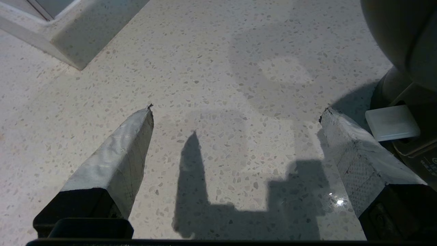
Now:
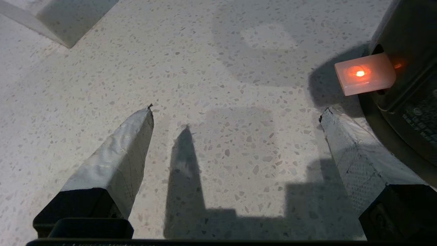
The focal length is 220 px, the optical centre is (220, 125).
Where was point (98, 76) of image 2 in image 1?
[115, 102]
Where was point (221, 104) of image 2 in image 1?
[246, 136]
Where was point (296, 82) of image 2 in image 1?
[315, 117]
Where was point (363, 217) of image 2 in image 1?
on the gripper
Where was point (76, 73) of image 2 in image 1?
[90, 98]
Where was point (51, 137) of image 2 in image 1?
[70, 166]
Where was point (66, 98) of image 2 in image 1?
[82, 125]
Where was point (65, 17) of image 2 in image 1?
[78, 41]
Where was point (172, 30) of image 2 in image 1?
[189, 57]
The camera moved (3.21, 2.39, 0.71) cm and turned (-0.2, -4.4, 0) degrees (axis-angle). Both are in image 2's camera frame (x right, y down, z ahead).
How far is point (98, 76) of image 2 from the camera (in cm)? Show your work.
Match in image 1: (115, 102)
Lens distortion: small
Corrected for the turn = (115, 102) rotated by (0.2, 4.4, 0) degrees = (135, 102)
Shift in x = 135 - 98 = 37 px
Pixels from centre = 135 - 220 = -85 px
Depth = (focal length * move right - pixels from centre * move ahead) / shift = (220 * 3.21 - (-85) * 0.71) / 37 = (706.2 - (-60.35)) / 37 = 766.55 / 37 = 20.7 cm
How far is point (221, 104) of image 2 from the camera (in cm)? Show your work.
Match in image 1: (246, 136)
Lens distortion: small
Corrected for the turn = (246, 136) rotated by (0.2, 4.4, 0) degrees = (263, 135)
Shift in x = 263 - 221 = 42 px
Pixels from centre = 263 - 220 = 43 px
Depth = (focal length * move right - pixels from centre * move ahead) / shift = (220 * 3.21 - 43 * 0.71) / 42 = (706.2 - 30.53) / 42 = 675.67 / 42 = 16.1 cm
